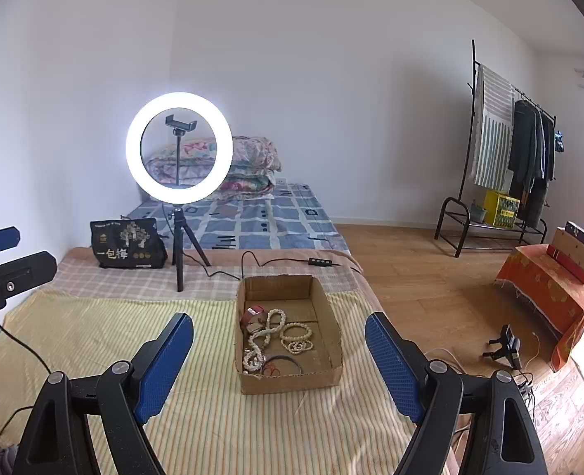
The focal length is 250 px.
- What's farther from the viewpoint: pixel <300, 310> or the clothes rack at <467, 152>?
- The clothes rack at <467, 152>.
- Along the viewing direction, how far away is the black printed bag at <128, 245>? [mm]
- 615 millimeters.
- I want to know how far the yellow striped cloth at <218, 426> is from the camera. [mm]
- 284 millimeters.
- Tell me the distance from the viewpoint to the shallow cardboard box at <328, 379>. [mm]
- 344 millimeters.
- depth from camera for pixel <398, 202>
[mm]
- 1955 millimeters.
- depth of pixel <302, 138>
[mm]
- 1703 millimeters.
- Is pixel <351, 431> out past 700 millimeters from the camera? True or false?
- False.
